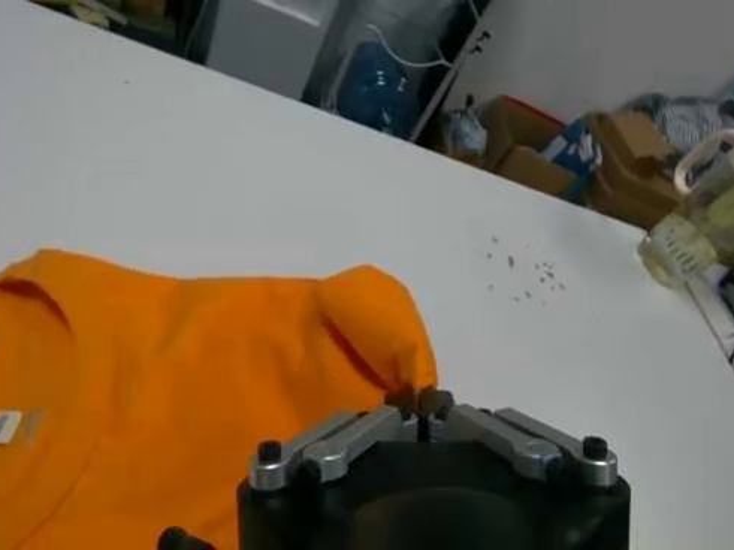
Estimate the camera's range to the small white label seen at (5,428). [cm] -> 24 cm
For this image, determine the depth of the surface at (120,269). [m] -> 0.31 m
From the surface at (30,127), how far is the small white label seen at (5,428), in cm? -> 23 cm
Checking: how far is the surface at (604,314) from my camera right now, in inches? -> 21 in
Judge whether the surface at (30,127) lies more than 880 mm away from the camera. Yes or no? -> no
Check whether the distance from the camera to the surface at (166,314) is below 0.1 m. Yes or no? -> no
